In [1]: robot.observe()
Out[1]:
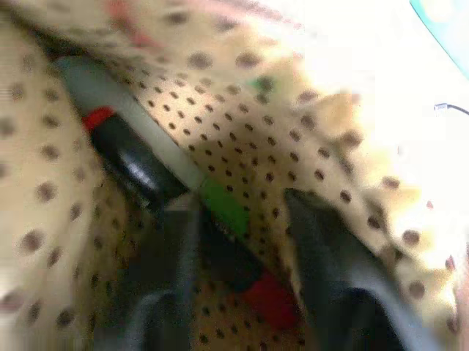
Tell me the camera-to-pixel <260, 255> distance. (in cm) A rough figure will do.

11 centimeters

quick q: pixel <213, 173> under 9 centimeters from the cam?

nope

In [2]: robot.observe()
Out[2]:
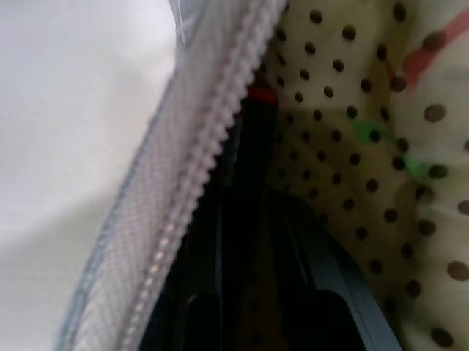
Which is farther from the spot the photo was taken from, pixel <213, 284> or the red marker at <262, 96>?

the red marker at <262, 96>

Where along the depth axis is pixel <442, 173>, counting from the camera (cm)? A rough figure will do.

6 centimeters

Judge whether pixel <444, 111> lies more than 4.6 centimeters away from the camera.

yep

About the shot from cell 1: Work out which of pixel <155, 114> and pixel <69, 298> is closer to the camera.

pixel <69, 298>

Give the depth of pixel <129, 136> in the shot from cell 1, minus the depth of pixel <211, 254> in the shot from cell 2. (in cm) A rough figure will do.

4 centimeters

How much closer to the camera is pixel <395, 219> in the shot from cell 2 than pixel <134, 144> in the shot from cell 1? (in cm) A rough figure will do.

3 centimeters

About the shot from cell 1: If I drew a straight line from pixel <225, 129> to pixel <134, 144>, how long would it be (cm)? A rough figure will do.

4 centimeters

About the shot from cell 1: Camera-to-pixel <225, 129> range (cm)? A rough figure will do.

12 centimeters

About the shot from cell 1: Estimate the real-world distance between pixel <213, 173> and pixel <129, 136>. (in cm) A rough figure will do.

4 centimeters

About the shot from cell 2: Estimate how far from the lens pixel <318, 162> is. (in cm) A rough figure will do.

9 centimeters

